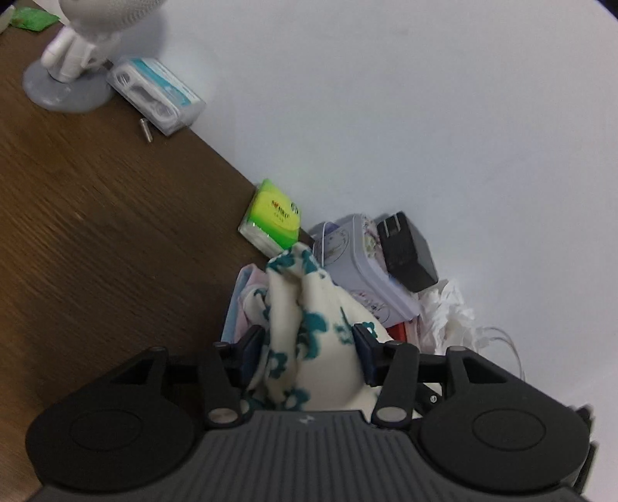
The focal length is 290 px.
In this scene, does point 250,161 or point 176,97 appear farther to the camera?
point 250,161

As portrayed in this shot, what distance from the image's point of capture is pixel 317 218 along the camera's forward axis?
283 millimetres

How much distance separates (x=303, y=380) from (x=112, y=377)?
0.073 metres

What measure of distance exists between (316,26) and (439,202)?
204 millimetres

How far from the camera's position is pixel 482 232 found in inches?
11.11

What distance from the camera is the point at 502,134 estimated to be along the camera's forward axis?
0.206 metres

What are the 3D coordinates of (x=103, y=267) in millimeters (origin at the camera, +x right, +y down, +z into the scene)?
(-99, 4, 114)

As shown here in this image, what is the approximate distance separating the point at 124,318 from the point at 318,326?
9.0 cm

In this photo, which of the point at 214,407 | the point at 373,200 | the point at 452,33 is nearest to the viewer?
the point at 214,407

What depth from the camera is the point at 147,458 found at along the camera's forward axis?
0.040m

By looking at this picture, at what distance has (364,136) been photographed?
23.9 cm

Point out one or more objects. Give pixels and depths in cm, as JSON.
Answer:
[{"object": "green tissue pack", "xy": [275, 216], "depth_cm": 22.2}, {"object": "lilac tin", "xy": [359, 262], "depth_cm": 22.8}, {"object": "brown wooden table", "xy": [97, 216], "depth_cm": 12.0}, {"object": "black charger", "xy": [405, 250], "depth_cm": 23.7}]

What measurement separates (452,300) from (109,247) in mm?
305

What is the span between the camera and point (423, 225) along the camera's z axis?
28.4 cm

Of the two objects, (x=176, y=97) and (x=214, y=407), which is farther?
(x=176, y=97)

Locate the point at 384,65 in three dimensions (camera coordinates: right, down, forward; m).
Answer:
(0.063, -0.160, 0.191)

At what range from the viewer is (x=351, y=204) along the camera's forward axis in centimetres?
27.7

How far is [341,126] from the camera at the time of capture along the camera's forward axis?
236mm
